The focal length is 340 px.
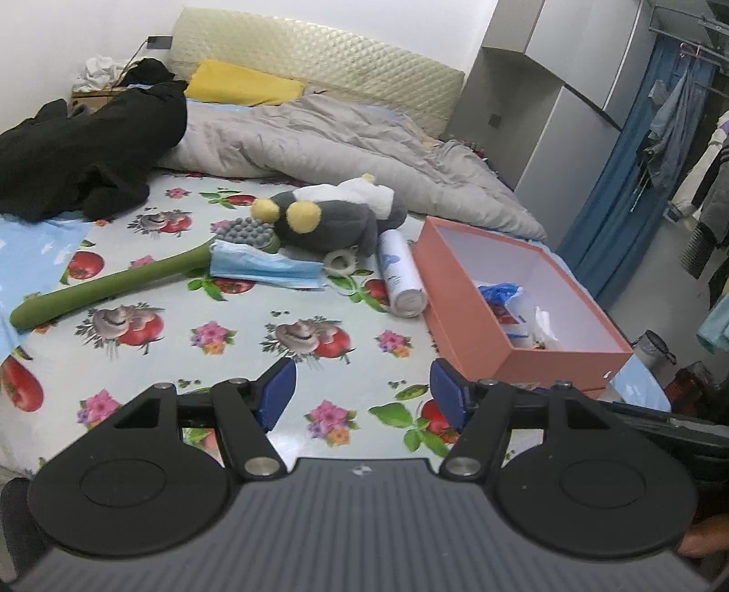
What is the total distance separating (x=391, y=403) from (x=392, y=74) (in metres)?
2.024

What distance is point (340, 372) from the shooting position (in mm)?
416

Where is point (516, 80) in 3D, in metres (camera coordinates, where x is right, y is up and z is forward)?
(1.093, 1.468, 1.925)

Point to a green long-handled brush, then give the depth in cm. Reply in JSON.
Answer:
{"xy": [119, 285], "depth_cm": 37.5}

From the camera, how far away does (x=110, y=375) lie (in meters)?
0.292

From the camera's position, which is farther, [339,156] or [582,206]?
[582,206]

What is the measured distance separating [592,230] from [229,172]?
254.2 cm

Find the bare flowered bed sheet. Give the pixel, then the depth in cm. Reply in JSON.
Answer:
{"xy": [237, 336], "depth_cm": 41.0}

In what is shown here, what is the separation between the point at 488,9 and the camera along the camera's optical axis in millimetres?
1614

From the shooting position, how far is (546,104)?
1707 mm

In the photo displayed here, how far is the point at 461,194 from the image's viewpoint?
987mm

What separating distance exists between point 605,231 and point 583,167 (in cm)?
49.8

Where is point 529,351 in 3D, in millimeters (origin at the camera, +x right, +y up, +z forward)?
(192, -76, 357)

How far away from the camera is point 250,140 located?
2.427 feet

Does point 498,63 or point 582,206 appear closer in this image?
point 498,63

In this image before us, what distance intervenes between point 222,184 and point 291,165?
175 millimetres

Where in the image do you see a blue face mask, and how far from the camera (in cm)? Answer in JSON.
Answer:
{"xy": [264, 271], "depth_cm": 50.6}

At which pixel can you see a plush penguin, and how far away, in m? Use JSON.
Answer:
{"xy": [332, 218], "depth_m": 0.525}

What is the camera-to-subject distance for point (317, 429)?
0.339 m

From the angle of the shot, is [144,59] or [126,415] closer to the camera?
[126,415]

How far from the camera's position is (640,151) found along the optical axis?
1.427m
